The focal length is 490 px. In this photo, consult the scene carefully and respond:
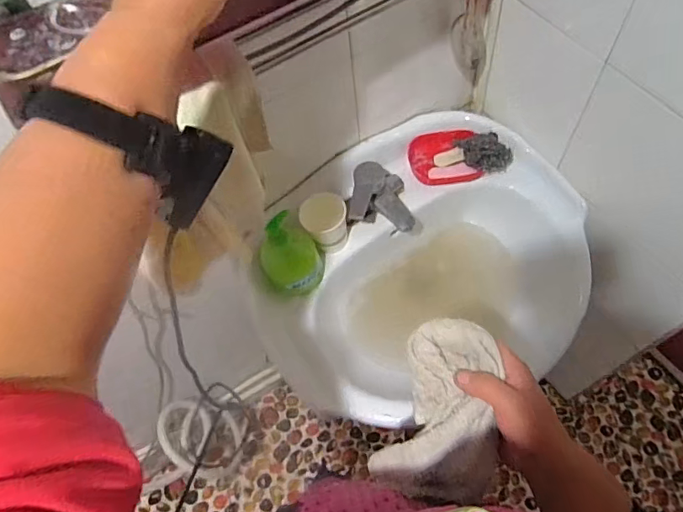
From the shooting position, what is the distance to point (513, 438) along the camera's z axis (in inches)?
15.61

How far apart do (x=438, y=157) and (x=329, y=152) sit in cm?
19.5

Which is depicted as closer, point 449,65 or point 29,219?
point 29,219

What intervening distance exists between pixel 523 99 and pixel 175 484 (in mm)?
1293

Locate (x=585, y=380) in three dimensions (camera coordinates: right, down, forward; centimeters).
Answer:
(70.2, 35.8, 134.6)

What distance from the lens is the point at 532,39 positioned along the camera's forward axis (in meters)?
0.745

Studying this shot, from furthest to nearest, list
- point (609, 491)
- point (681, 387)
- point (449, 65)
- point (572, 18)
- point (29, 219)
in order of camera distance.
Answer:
1. point (681, 387)
2. point (449, 65)
3. point (572, 18)
4. point (609, 491)
5. point (29, 219)

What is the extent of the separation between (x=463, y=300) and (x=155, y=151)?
0.706 meters

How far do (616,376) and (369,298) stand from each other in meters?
0.941

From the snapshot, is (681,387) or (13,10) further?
(681,387)

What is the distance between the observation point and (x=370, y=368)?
2.781 ft

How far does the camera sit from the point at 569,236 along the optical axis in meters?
0.792

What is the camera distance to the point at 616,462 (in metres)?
1.280

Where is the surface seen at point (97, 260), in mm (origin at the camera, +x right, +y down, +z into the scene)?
(-126, 2, 277)

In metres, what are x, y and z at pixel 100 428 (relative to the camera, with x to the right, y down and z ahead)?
(-0.120, 0.087, 0.264)

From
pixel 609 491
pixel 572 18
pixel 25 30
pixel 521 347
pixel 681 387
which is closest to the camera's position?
pixel 609 491

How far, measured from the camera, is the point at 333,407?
72.3 centimetres

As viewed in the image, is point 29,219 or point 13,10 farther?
point 13,10

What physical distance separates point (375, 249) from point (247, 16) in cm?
57.6

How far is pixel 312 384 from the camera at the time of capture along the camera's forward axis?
737 millimetres

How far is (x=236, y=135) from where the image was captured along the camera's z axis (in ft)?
1.651

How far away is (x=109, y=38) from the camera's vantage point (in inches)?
11.33

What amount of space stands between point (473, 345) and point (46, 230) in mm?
325
